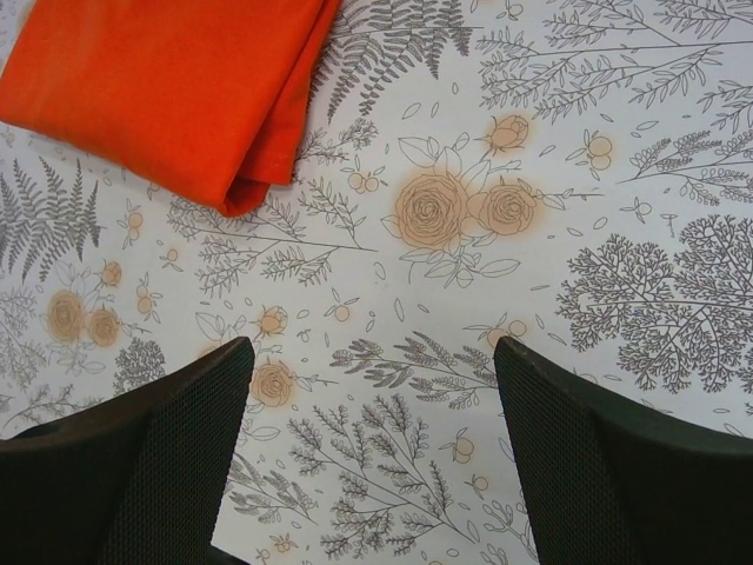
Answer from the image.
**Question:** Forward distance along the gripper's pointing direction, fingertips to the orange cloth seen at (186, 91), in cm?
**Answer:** 17.6

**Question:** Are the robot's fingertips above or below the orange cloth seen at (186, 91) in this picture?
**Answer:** below

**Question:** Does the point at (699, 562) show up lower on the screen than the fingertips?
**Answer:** yes

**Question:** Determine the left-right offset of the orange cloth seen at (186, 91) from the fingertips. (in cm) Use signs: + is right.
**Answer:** -11.0

